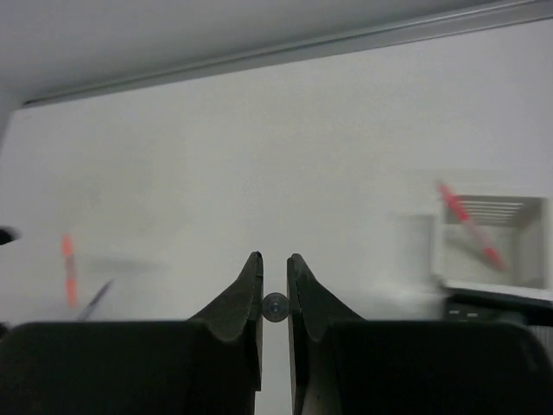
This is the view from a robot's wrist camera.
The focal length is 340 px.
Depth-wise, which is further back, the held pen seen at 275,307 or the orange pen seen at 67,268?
The orange pen is farther.
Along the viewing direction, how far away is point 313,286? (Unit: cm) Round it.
The depth is 10 centimeters.
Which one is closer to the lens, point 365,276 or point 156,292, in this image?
I'd say point 365,276.
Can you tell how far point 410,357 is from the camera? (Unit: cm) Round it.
The depth is 3 centimeters.
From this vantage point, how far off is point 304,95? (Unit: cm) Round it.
The depth is 51 centimeters.
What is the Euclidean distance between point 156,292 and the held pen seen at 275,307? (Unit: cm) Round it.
The distance is about 45 centimeters.
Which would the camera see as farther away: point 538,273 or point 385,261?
Farther: point 385,261
